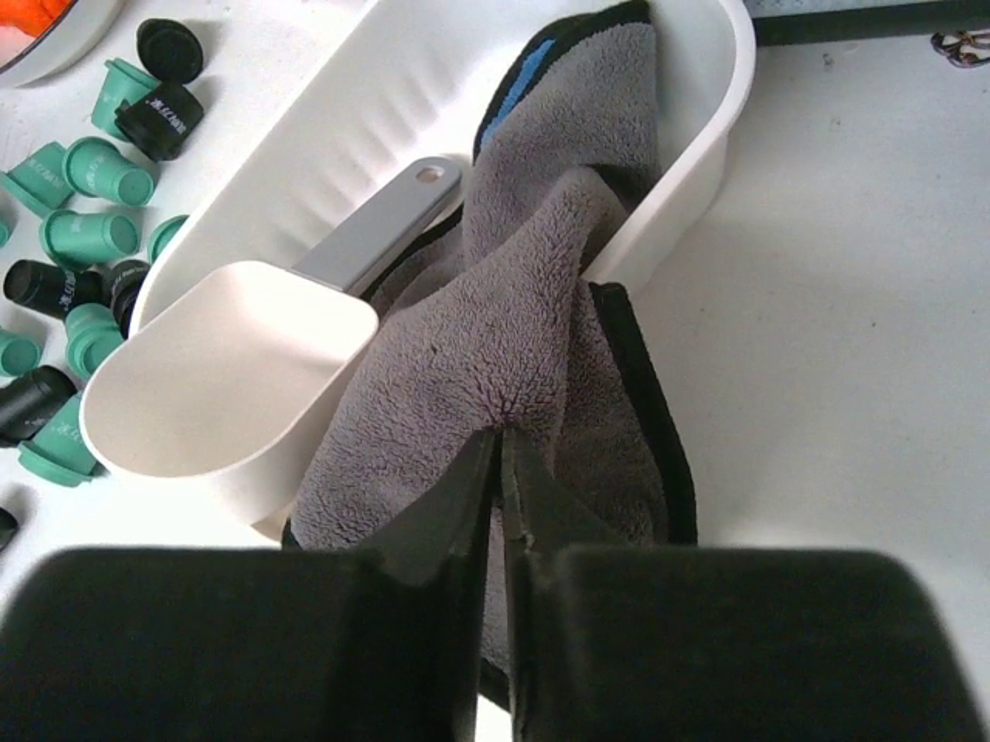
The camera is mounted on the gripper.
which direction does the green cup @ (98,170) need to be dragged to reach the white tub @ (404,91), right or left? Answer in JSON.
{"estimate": "right"}
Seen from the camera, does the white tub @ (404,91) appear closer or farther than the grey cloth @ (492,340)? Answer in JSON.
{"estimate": "farther"}
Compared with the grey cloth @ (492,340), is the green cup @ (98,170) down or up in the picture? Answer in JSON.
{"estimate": "up"}
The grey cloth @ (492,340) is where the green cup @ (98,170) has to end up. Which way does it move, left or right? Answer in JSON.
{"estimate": "right"}
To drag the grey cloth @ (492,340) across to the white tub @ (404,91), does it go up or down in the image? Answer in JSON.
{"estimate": "up"}
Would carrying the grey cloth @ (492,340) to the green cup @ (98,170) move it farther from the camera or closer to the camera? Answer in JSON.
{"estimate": "farther"}
